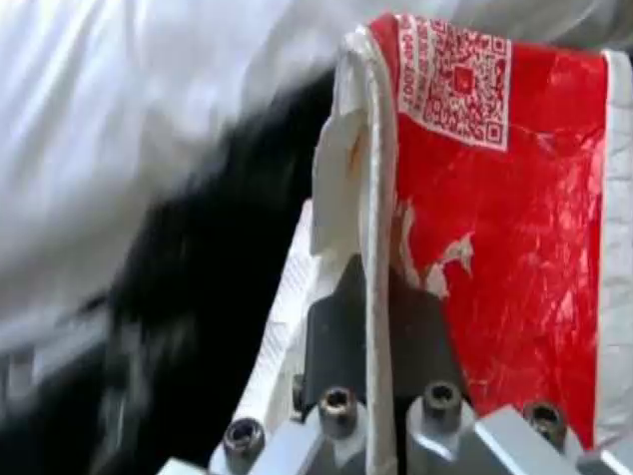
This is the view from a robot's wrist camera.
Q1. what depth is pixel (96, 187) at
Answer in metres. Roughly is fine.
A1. The camera is 0.48 metres from pixel (96, 187).

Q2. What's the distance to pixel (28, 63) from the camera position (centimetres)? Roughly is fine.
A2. I'd say 46 centimetres.

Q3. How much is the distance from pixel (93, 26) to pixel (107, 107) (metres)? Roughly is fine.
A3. Around 0.06 metres, point to point.

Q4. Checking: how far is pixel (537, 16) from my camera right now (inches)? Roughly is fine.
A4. Somewhere near 25 inches.

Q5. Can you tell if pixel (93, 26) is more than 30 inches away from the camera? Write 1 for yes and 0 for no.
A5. 0

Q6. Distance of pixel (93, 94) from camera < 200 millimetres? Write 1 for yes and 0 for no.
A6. 0

